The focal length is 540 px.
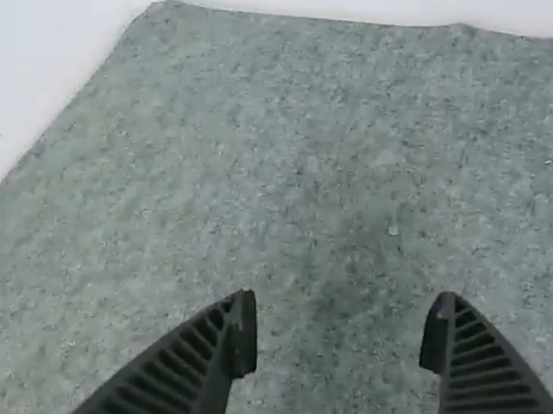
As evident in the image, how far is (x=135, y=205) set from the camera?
1.216ft

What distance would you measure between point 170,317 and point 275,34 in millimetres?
230

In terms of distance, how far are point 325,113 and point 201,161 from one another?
9.1 cm

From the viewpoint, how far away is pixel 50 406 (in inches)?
12.26

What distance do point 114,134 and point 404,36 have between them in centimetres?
22.6

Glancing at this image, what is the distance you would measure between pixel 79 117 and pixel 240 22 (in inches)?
5.95

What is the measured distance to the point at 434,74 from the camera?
1.118 feet

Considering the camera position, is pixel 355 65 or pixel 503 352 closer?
pixel 503 352

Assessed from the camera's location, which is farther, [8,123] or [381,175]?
[8,123]

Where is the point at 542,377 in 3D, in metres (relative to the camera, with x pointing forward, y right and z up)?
(0.234, 0.118, -0.075)

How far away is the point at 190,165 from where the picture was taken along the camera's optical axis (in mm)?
373

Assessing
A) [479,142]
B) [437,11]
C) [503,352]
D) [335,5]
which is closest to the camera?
[503,352]

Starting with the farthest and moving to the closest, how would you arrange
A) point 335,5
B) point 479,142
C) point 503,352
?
point 335,5
point 479,142
point 503,352

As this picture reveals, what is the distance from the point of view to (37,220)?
0.397 meters

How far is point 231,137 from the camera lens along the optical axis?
37.4cm

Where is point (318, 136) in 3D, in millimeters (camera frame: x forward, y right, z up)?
(348, 27, 46)

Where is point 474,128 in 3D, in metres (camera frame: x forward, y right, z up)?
(0.310, 0.116, 0.046)

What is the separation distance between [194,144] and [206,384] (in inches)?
11.69

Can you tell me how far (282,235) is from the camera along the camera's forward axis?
0.317 m

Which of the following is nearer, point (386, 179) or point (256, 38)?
point (386, 179)

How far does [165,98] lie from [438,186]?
225 millimetres

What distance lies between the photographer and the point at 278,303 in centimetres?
29.5

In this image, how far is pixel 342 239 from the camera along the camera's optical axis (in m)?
0.302
